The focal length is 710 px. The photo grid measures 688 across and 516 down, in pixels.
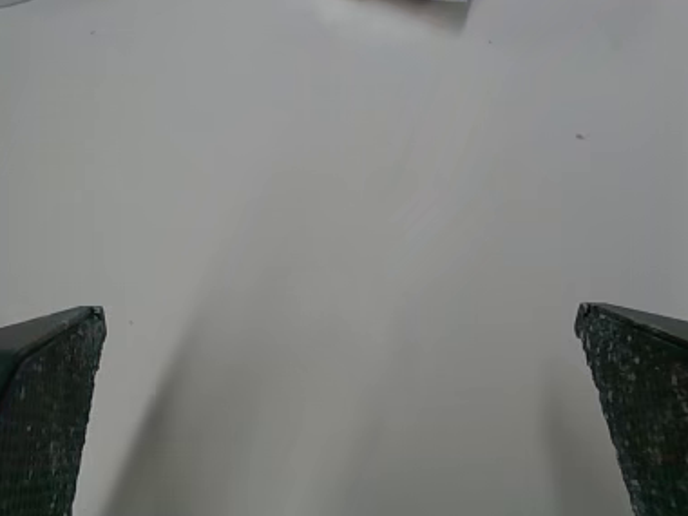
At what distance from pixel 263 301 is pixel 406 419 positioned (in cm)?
3.7

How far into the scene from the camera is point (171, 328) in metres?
0.135

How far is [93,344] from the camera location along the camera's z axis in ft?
0.313

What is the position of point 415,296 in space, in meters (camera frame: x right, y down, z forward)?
(0.014, 0.008, 0.144)

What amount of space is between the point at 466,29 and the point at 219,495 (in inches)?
5.54

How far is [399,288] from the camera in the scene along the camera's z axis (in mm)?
145

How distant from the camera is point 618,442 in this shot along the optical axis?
98 millimetres

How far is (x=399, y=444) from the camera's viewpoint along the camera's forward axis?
4.94 inches

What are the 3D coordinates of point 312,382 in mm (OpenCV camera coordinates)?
(-6, 24, 131)

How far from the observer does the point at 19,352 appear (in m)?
0.070

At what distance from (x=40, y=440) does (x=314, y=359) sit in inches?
2.59

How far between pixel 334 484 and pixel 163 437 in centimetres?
3.1

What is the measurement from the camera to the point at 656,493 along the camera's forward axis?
0.087 metres

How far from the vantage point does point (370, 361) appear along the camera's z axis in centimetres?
13.5

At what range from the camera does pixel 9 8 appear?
0.636 ft

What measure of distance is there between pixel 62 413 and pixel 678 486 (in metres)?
0.073

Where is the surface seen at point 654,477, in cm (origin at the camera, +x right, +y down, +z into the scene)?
(3.8, 2.7, 8.7)
